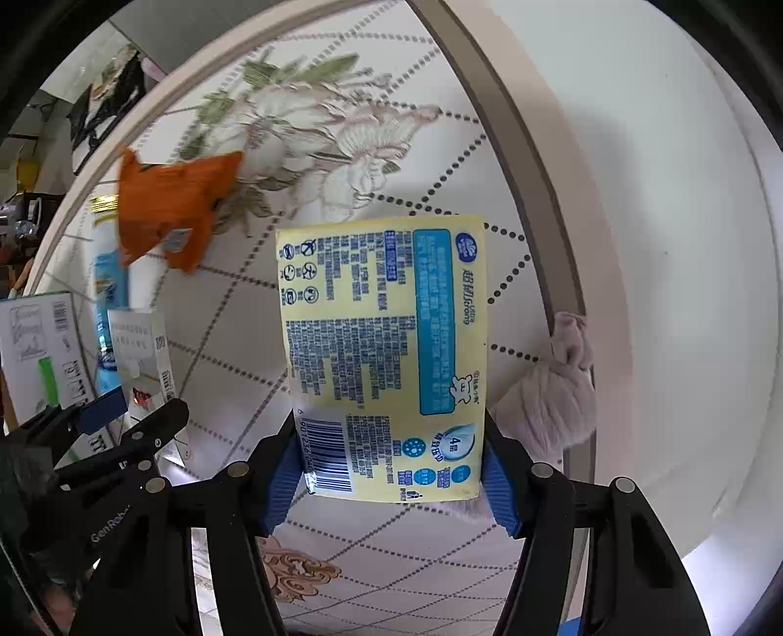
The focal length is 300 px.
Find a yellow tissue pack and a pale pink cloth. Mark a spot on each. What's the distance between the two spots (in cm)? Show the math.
Yellow tissue pack: pixel (384, 352), depth ≈ 8.3 cm
Pale pink cloth: pixel (558, 387), depth ≈ 11.7 cm
Gap in the image plane ≈ 7.8 cm
Depth gap = 11.7 - 8.3 = 3.4 cm
Total distance = √(gap in the image plane² + depth gap²) = √(7.8² + 3.4²) = 8.5 cm
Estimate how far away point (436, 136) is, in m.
0.123
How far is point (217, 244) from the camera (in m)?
0.146
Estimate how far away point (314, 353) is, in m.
0.085
